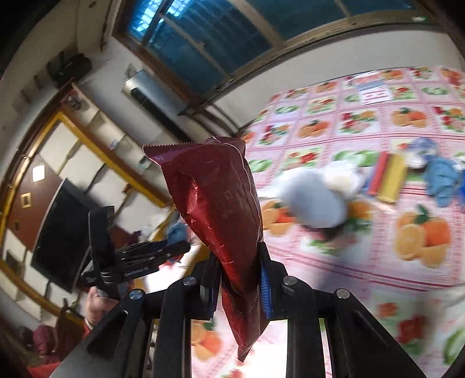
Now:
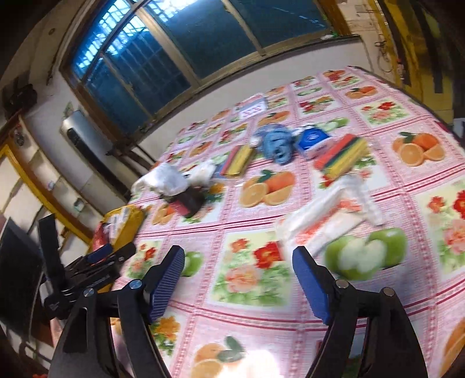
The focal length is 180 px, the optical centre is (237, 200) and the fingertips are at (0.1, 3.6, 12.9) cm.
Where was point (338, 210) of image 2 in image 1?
out of view
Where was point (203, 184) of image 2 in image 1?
[344, 198]
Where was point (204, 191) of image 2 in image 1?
[345, 209]
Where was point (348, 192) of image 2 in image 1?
out of view
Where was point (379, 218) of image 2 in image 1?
out of view
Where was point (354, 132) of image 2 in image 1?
out of view
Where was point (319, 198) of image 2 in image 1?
out of view
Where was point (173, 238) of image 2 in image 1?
[294, 266]
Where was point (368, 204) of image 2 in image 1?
out of view
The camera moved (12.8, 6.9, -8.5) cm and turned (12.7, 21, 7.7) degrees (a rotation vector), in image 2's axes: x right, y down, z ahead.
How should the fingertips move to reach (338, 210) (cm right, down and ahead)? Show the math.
Same point in image 1: out of view, so can't triangulate
Depth by eye ≈ 15.9 cm
Right of the camera ≈ 10.1 cm
Down from the camera ≈ 1.0 cm
From the fingertips = (right, down, depth) - fingertips = (10.1, 1.0, 15.9) - (0.1, 3.6, 12.9) = (10.0, -2.6, 3.0) cm
Is that point where the fingertips would close? no
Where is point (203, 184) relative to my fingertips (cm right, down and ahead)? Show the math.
Same point in image 1: (344, 198)
Lens distortion: too large to triangulate
Depth by eye ≈ 35.0 cm
Right of the camera = (x - centre x) × depth / focal length = (203 - 237) × 35.0 / 180 = -6.6 cm
Down from the camera = (y - centre y) × depth / focal length = (184 - 200) × 35.0 / 180 = -3.1 cm
From the fingertips = (right, down, depth) - fingertips = (-6.6, -3.1, 35.0) - (0.1, 3.6, 12.9) = (-6.7, -6.7, 22.1) cm
Is that point where the fingertips would close? no
